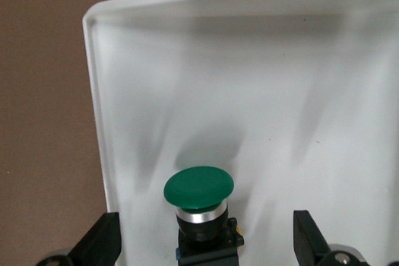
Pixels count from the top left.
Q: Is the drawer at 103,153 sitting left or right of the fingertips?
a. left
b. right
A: a
